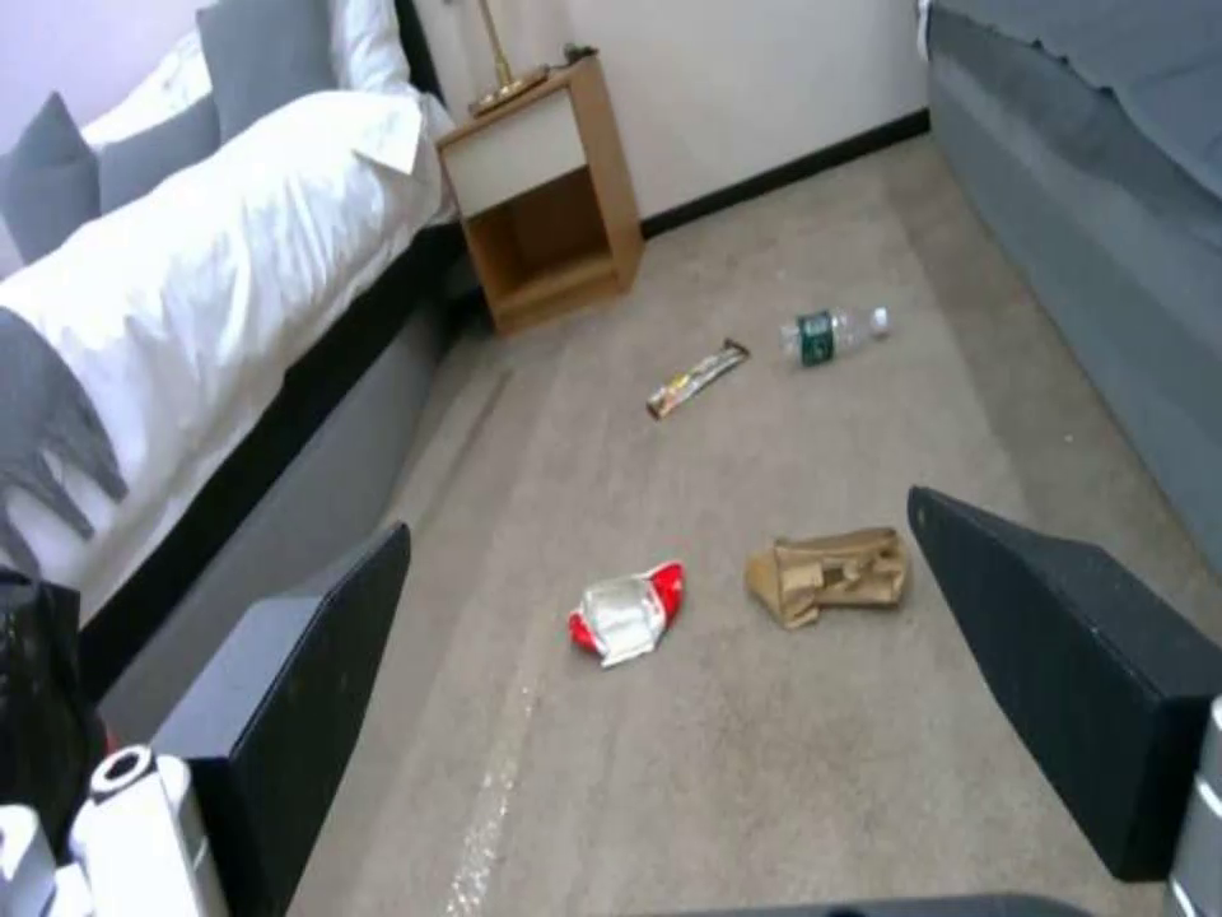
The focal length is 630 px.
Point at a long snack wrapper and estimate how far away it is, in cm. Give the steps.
Location: (696, 377)
Edges: (649, 412), (742, 345)
Size in pixels = √((742 − 649)² + (412 − 345)²) = 115 px
Real size ≈ 21.2 cm
Distance from the camera = focal length × real size / size in pixels = 630 × 21.2 / 115 = 116.1 cm
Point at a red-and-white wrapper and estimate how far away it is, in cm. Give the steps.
Location: (626, 611)
Edges: (570, 635), (682, 601)
Size in pixels = √((682 − 570)² + (635 − 601)²) = 117 px
Real size ≈ 14.8 cm
Distance from the camera = focal length × real size / size in pixels = 630 × 14.8 / 117 = 79.7 cm
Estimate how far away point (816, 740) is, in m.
0.605
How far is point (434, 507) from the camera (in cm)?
123.9
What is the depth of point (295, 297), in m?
1.115
